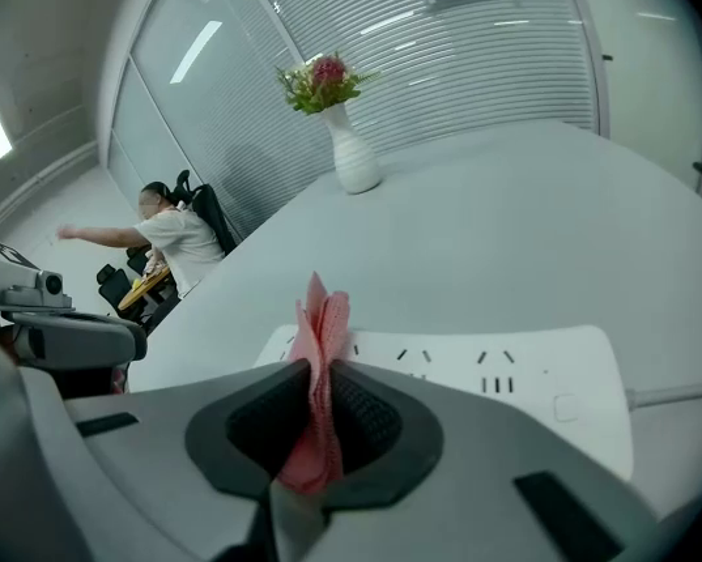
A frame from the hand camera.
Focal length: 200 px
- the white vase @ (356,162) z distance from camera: 39.1 cm
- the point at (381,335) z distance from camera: 12.6 cm
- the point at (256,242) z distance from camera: 47.4 cm
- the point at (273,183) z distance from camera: 102.0 cm
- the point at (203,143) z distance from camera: 89.8 cm
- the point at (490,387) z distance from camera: 8.3 cm
